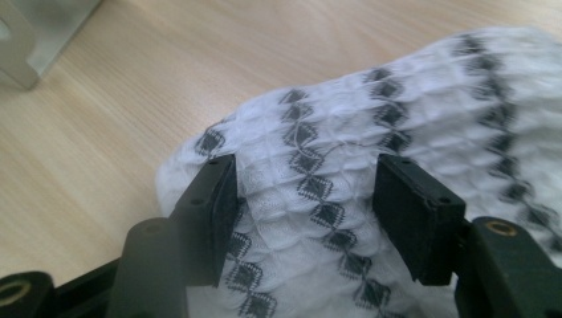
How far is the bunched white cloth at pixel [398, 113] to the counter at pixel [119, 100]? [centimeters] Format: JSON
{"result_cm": 12.1}
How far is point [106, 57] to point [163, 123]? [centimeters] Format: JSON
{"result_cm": 5.3}
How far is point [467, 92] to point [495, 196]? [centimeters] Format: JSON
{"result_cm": 4.5}
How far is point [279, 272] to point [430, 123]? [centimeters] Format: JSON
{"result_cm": 6.9}
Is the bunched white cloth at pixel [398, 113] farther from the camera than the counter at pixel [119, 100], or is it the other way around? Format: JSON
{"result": "counter"}
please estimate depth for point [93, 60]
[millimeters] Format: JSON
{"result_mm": 144}
